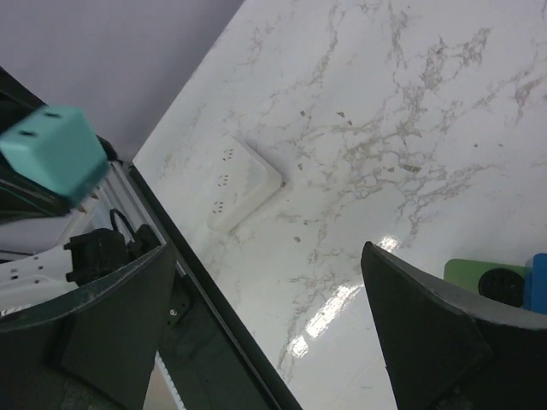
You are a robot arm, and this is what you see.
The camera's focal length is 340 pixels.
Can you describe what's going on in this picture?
A camera beside a dark gripper looks down at a white, marble-patterned tabletop seen at a tilt. A white power strip lies near the table's edge, and green and blue objects sit at the right side. On the left there is a blurry teal block-like object, along with some black and white equipment beyond the table.
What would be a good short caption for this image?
Gripper over a marble-patterned tabletop
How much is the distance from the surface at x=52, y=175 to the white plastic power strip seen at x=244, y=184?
Straight line: 30.9 cm.
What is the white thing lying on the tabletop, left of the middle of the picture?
It looks like a white power strip with several outlets.
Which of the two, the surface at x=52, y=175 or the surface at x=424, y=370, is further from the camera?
The farther one is the surface at x=52, y=175.
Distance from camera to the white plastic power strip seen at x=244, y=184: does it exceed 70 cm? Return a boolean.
false
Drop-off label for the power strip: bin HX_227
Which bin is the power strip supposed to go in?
The power strip should go in bin HX_227.
